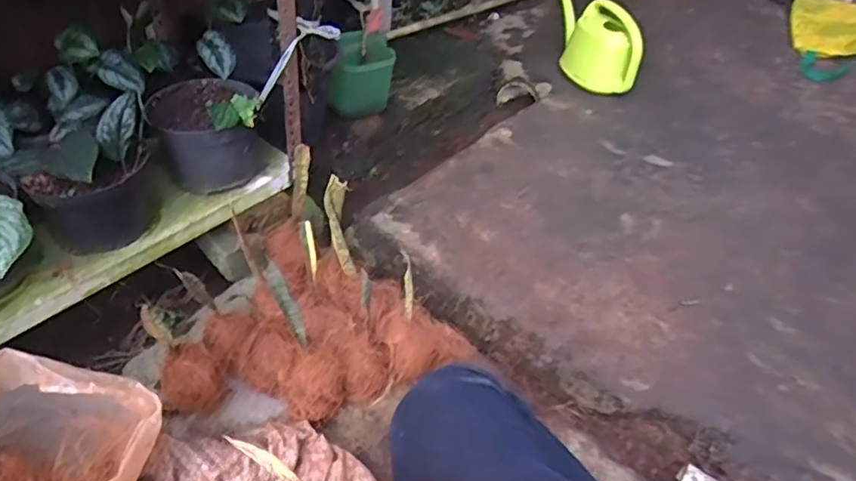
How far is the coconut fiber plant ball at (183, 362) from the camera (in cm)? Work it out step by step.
Opposite edges: (153, 306), (181, 413)
Actual size: about 15.7 cm
Apparent size = sqrt((181 - 153)^2 + (413 - 306)^2) = 111 px
Focal length: about 600 px
Depth = focal length * actual size / apparent size = 600 * 15.7 / 111 = 84.9 cm
